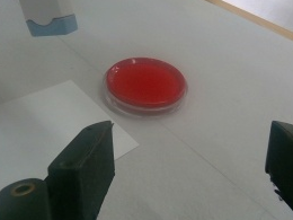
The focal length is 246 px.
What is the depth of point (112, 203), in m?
0.157
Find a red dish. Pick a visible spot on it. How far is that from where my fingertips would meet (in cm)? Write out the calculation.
Where the fingertips would meet: pixel (188, 138), depth ≈ 11.2 cm
Red dish: pixel (146, 83), depth ≈ 23.2 cm
Forward = object depth − fingertip depth = 23.2 − 11.2 = 12.0 cm
Right of the fingertips ≈ -3.0 cm
Down from the fingertips ≈ -4.4 cm
Straight-line distance = √(forward² + right² + down²) = √(12.0² + (-3.0)² + (-4.4)²) = 13.1 cm
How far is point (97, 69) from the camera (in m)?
0.258
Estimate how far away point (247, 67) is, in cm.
30.6
